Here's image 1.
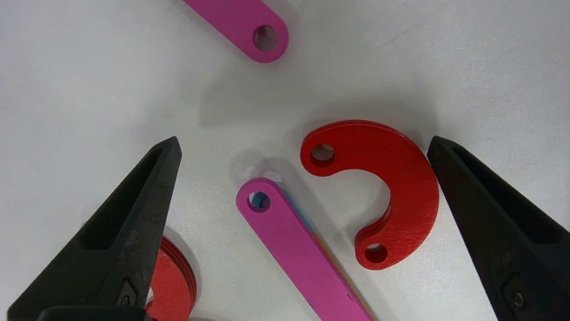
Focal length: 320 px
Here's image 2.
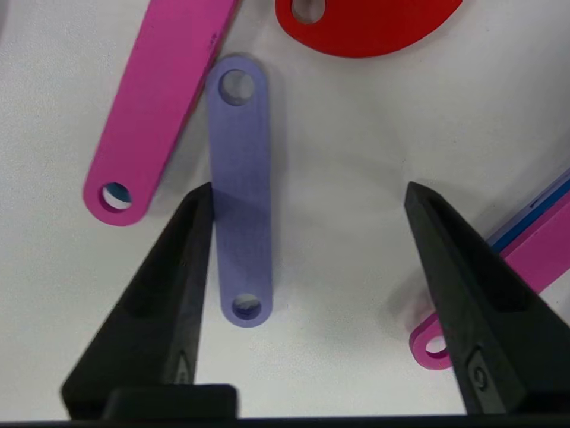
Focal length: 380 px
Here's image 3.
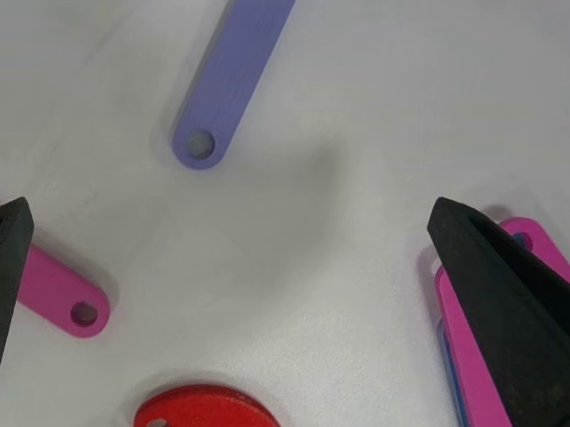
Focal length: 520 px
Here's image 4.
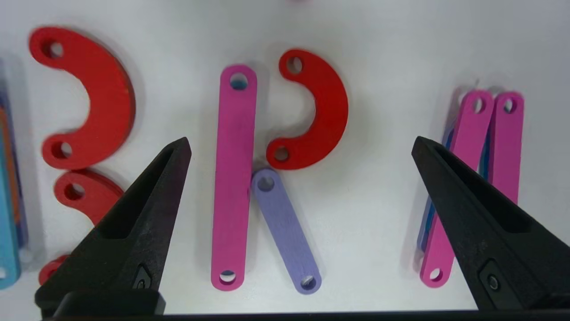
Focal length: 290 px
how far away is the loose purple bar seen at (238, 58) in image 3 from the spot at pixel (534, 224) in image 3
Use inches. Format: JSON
{"value_in": 4.5}
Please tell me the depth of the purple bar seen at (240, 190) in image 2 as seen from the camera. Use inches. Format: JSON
{"value_in": 4.7}
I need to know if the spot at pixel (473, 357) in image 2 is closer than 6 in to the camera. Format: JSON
{"value": true}
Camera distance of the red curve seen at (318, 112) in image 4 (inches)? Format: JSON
{"value_in": 6.5}
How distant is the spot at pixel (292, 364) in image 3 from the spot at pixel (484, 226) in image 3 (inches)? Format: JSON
{"value_in": 3.8}
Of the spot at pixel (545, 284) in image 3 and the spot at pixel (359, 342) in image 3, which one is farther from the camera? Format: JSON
{"value": "spot at pixel (359, 342) in image 3"}
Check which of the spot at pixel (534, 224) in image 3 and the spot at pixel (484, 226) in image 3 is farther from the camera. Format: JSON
{"value": "spot at pixel (534, 224) in image 3"}
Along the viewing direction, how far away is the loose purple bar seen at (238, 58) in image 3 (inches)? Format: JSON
{"value_in": 6.6}
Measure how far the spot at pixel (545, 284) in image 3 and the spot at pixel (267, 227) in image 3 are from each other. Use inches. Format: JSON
{"value_in": 3.8}
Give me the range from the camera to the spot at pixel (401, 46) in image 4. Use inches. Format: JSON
{"value_in": 6.8}
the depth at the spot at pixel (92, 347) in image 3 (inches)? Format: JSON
{"value_in": 6.7}
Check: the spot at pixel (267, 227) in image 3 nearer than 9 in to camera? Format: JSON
{"value": true}
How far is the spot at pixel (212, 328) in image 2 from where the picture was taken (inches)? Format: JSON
{"value_in": 5.6}
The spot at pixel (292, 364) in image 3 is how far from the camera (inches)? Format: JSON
{"value_in": 7.3}
